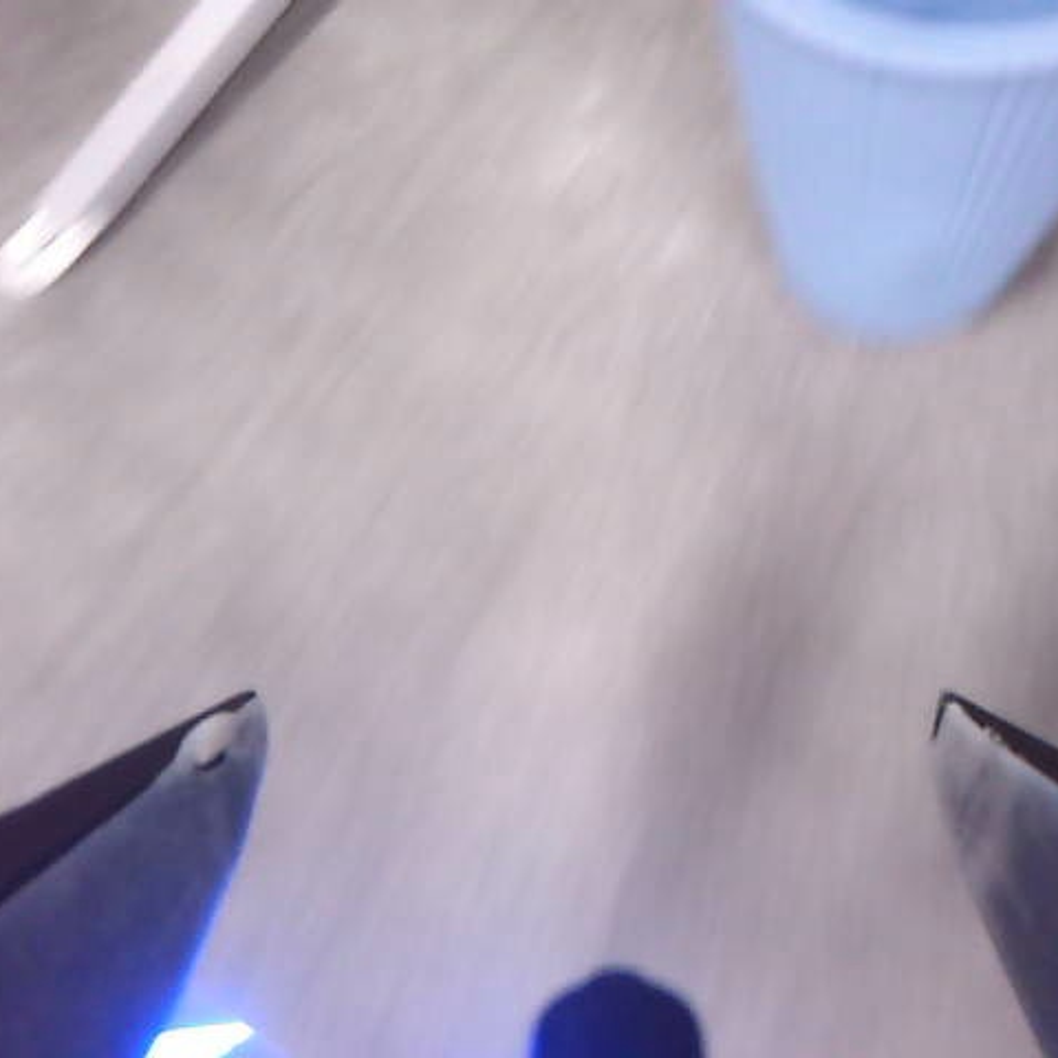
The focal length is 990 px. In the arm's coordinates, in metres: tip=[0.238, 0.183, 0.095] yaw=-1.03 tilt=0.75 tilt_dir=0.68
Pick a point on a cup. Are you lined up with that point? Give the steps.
Cup: at (937, 155)
Spot straight below the gripper: (646, 790)
Offset right in the image ≈ 0.055 m
Offset up in the image ≈ 0.097 m
Image right, in the arm's axes = (cos(yaw), sin(yaw)) = (cos(-1.03), sin(-1.03)) = (0.515, -0.857)
Image up, in the arm's axes = (-sin(yaw), cos(yaw)) = (0.857, 0.515)
Move = offset right × image right + offset up × image up = 0.055 × (0.515, -0.857) + 0.097 × (0.857, 0.515) = (0.111, 0.003) m
Target = tip + move = (0.238, 0.183) + (0.111, 0.003) = (0.349, 0.186) m
Length of the move = √(0.111² + 0.003²) = 0.111 m
Lined up (within 0.02 m)? 0.111 ≥ 0.02, so no
